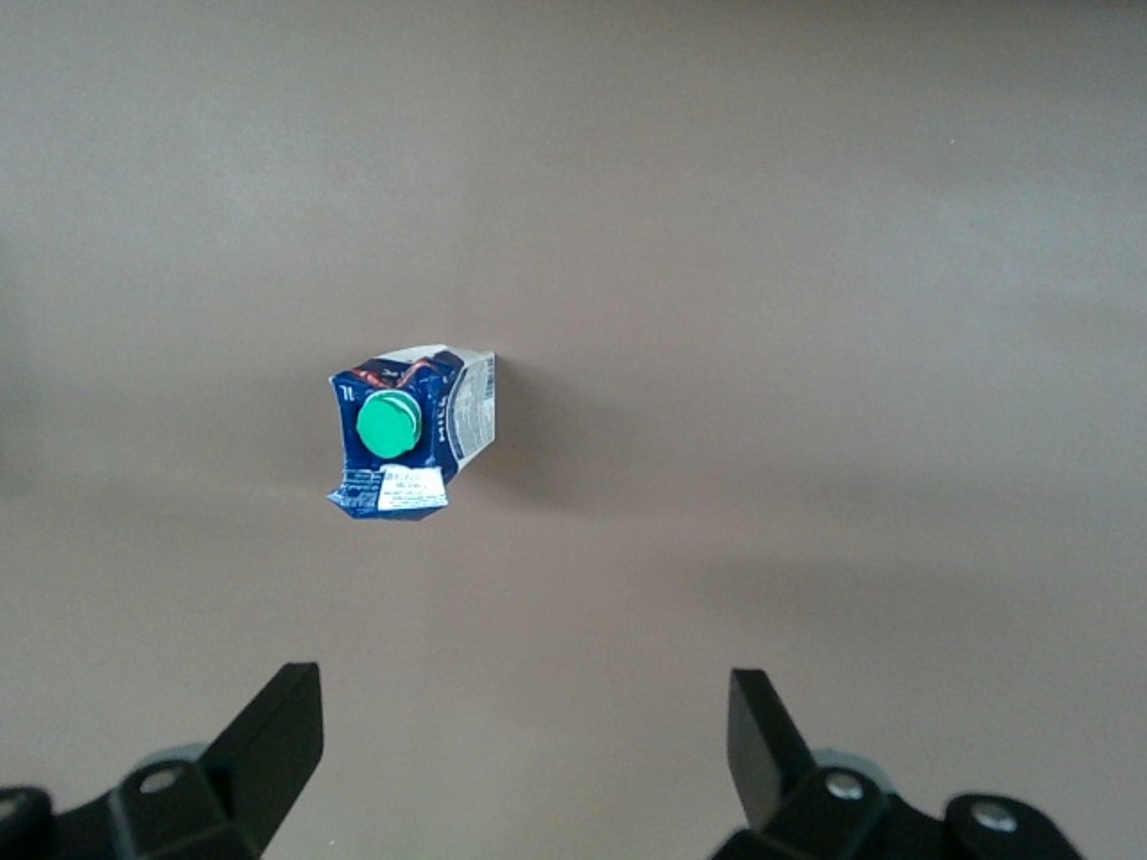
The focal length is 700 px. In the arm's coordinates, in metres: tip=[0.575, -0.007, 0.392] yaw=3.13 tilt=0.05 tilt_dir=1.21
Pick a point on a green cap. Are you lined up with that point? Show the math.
Green cap: pixel (388, 425)
Where the gripper would land: (567, 429)
Error right in the image ≈ -0.086 m
Error up in the image ≈ 0.034 m
Image right, in the arm's axes = (cos(yaw), sin(yaw)) = (cos(3.13), sin(3.13)) = (-1.000, 0.012)
Image up, in the arm's axes = (-sin(yaw), cos(yaw)) = (-0.012, -1.000)
Move = error right × image right + error up × image up = -0.086 × (-1.000, 0.012) + 0.034 × (-0.012, -1.000) = (0.086, -0.035) m
New position = tip + move = (0.575, -0.007) + (0.086, -0.035) = (0.661, -0.042) m
Length of the move = √(0.086² + (-0.035)²) = 0.093 m
Lined up (within 0.02 m)? 0.093 ≥ 0.02, so no
